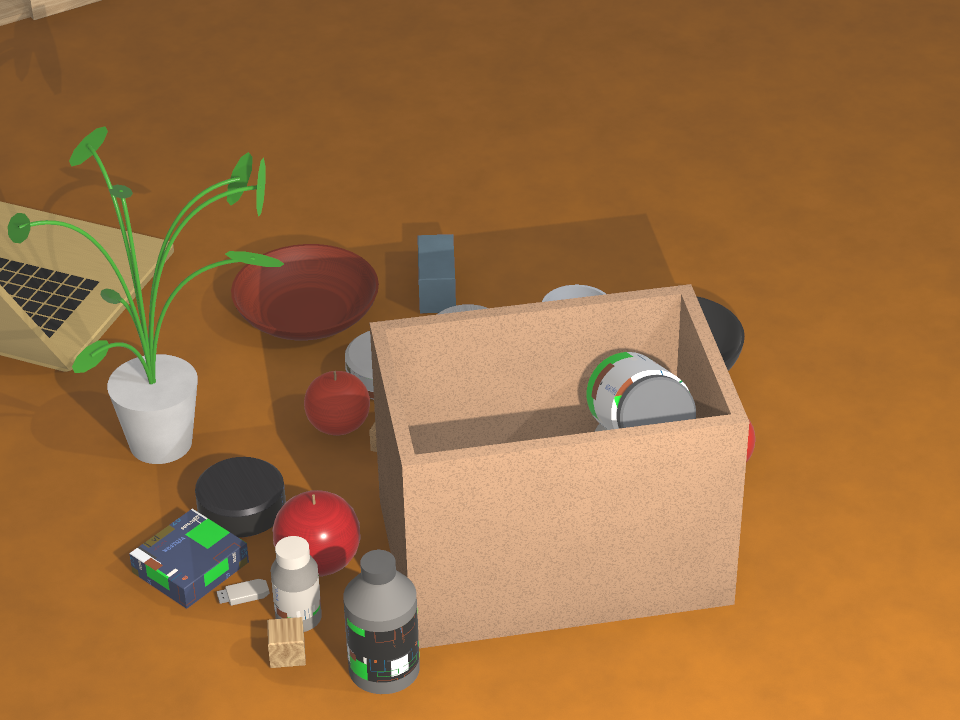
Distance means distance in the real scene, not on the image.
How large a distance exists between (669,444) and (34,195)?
39.01 inches

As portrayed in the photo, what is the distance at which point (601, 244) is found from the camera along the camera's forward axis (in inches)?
96.71

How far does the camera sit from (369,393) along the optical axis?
2242mm

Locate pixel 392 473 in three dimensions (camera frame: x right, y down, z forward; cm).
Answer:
(-7.7, 10.0, 194.4)

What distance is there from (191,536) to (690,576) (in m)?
0.467

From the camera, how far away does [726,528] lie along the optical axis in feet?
6.402

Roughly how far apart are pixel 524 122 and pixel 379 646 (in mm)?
939

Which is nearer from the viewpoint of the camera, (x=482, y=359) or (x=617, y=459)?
(x=617, y=459)

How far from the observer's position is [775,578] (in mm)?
2040

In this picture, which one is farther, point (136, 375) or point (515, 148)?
point (515, 148)

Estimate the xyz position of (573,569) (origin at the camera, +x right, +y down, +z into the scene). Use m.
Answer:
(0.083, 0.186, 1.949)

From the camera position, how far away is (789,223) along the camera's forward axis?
2.483 m

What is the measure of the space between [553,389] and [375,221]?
0.508 metres

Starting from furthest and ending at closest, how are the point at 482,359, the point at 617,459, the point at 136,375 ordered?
the point at 136,375
the point at 482,359
the point at 617,459

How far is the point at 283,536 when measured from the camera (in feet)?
6.603

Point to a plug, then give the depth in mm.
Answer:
[244,592], 2024 mm

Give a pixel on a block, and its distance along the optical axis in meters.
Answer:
(436, 273), 2.341 meters

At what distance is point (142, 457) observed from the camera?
2176 mm

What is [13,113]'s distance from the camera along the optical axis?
2.687 meters
